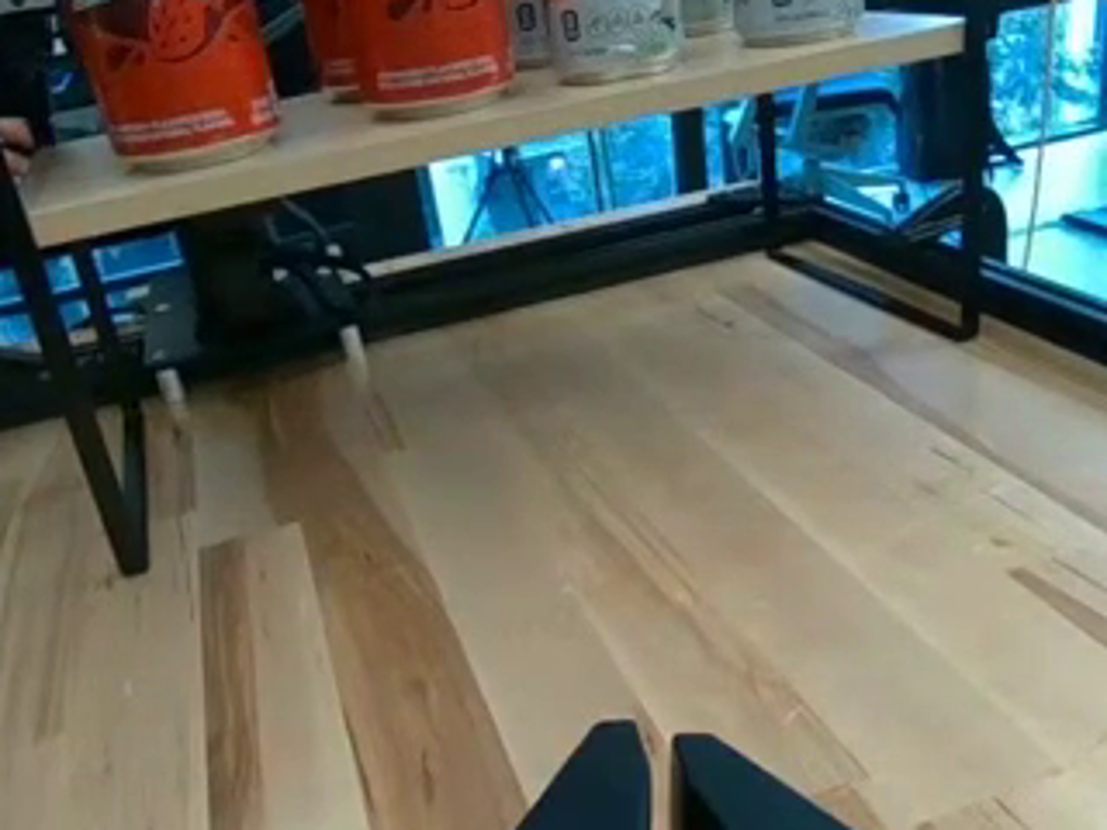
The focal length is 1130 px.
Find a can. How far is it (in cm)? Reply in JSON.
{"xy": [164, 25], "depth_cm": 39.3}
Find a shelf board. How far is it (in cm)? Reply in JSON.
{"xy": [95, 198], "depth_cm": 39.9}
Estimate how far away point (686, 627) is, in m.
0.38
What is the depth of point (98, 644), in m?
0.42
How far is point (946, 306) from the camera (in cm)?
59.7
